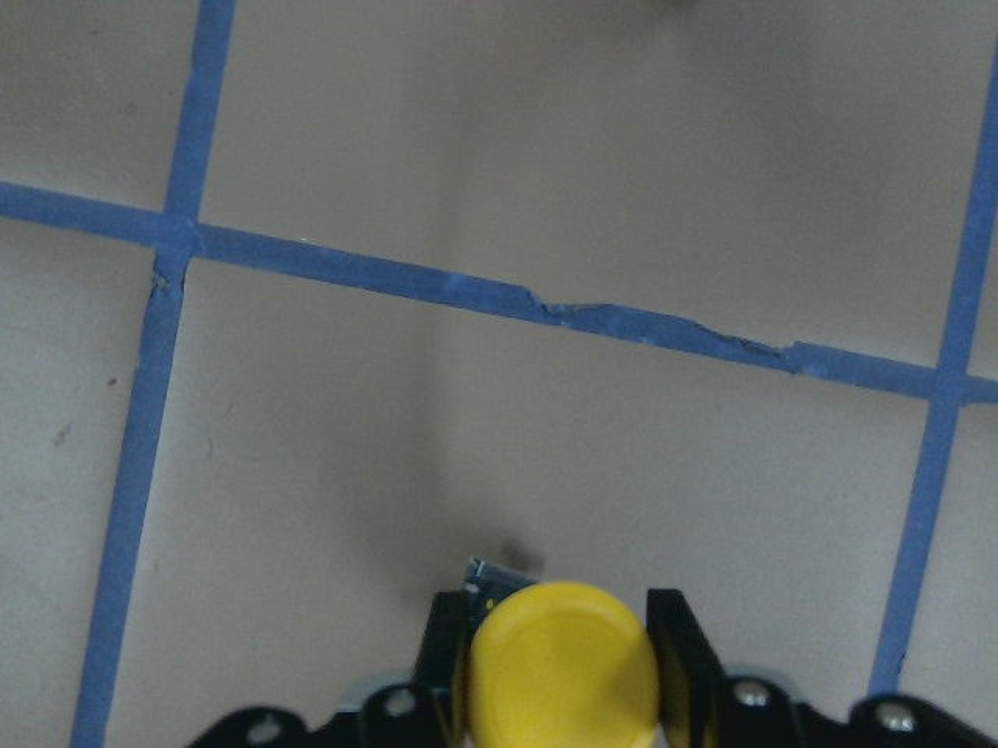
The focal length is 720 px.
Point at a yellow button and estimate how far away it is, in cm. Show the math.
Pixel: (563, 677)
Opposite edges: (470, 664), (655, 664)
Size in pixels = 655 - 470 = 185 px
Actual size ≈ 3.7 cm
Distance = focal length · actual size / size in pixels = 720 · 3.7 / 185 = 14.4 cm
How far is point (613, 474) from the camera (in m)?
0.22
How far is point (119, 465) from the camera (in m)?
0.21
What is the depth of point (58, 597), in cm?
21.1
